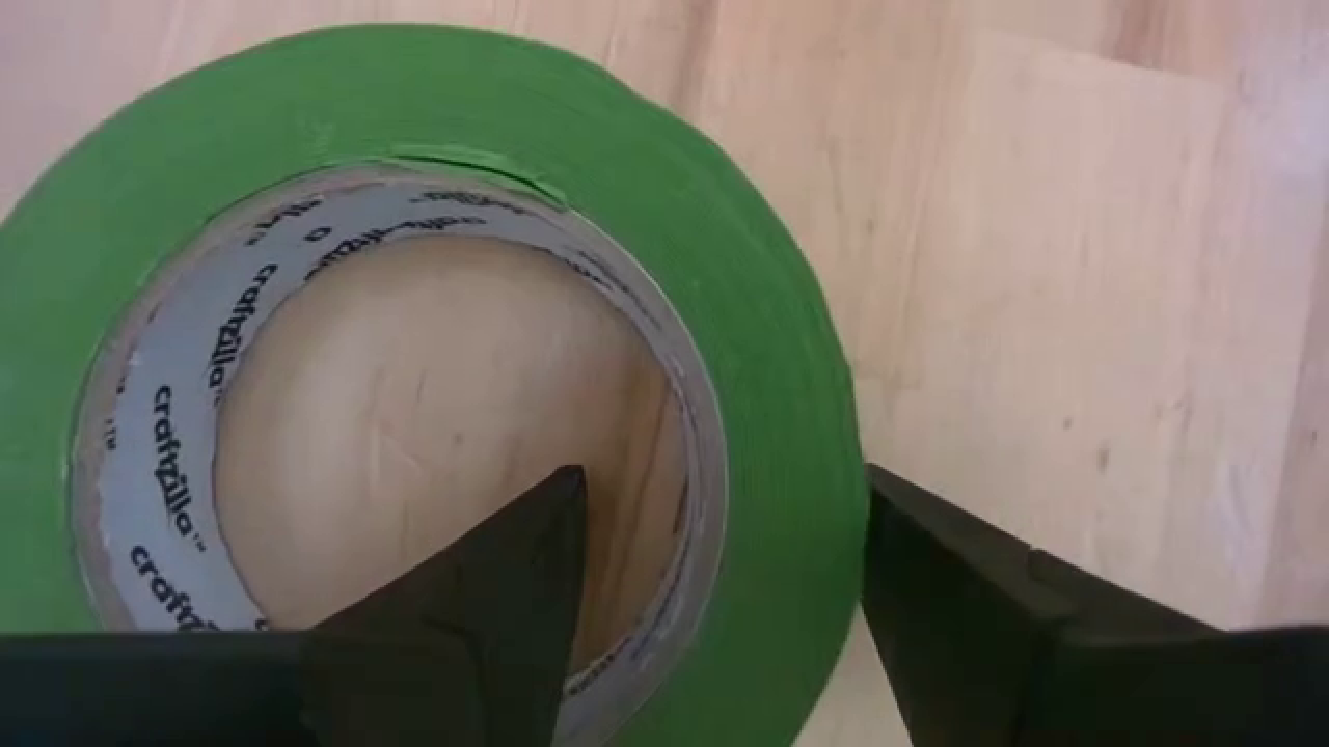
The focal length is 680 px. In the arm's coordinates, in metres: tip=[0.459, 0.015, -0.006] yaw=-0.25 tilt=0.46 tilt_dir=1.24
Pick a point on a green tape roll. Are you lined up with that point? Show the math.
Green tape roll: pixel (468, 104)
Where the gripper would land: (724, 492)
Gap right in the image ~ -0.036 m
Gap up in the image ~ 0.053 m
Image right, in the arm's axes = (cos(yaw), sin(yaw)) = (cos(-0.25), sin(-0.25)) = (0.969, -0.247)
Image up, in the arm's axes = (-sin(yaw), cos(yaw)) = (0.247, 0.969)
Move = gap right * image right + gap up * image up = -0.036 * (0.969, -0.247) + 0.053 * (0.247, 0.969) = (-0.022, 0.060) m
New position = tip + move = (0.459, 0.015) + (-0.022, 0.060) = (0.437, 0.075) m
Length of the move = sqrt((-0.022)**2 + 0.060**2) = 0.064 m
Lined up (within 0.02 m)? 0.064 >= 0.02, so no
